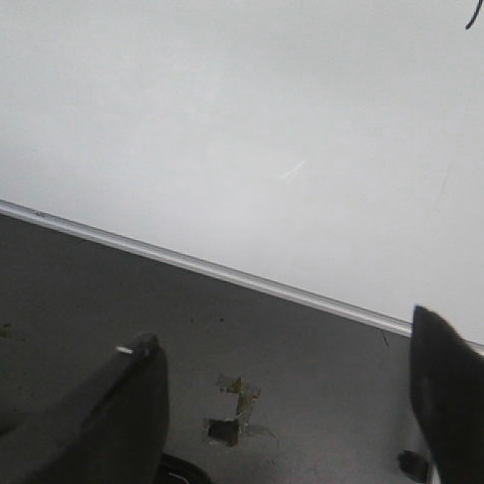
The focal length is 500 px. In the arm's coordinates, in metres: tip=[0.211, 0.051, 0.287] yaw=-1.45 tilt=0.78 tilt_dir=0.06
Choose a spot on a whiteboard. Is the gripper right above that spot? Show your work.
Whiteboard: pixel (382, 158)
Spot straight below the gripper: (266, 442)
Gap right in the image ≈ 0.084 m
Gap up in the image ≈ 0.184 m
Image right, in the arm's axes = (cos(yaw), sin(yaw)) = (cos(-1.45), sin(-1.45)) = (0.121, -0.993)
Image up, in the arm's axes = (-sin(yaw), cos(yaw)) = (0.993, 0.121)
Move = gap right × image right + gap up × image up = 0.084 × (0.121, -0.993) + 0.184 × (0.993, 0.121) = (0.193, -0.061) m
Goal = tip + move = (0.211, 0.051) + (0.193, -0.061) = (0.404, -0.010) m
Length of the move = √(0.193² + (-0.061)²) = 0.202 m
Lined up (within 0.02 m)? 0.202 ≥ 0.02, so no
